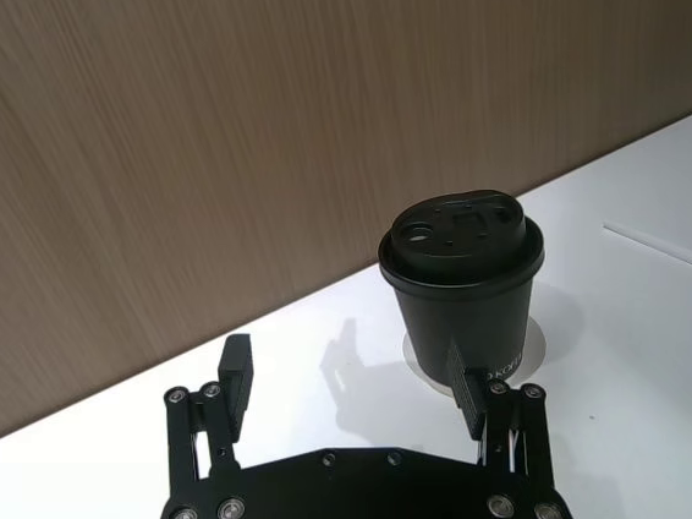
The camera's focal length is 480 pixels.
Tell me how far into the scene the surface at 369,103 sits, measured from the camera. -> The range from the camera to the surface at 369,103 is 14.9 inches.
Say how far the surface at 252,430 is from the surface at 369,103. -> Between the surface at 252,430 and the surface at 369,103, the distance is 10.0 inches.
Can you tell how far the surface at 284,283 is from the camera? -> From the look of it, the surface at 284,283 is 16.1 inches from the camera.
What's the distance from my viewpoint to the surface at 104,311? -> Measured from the camera, the surface at 104,311 is 13.6 inches away.
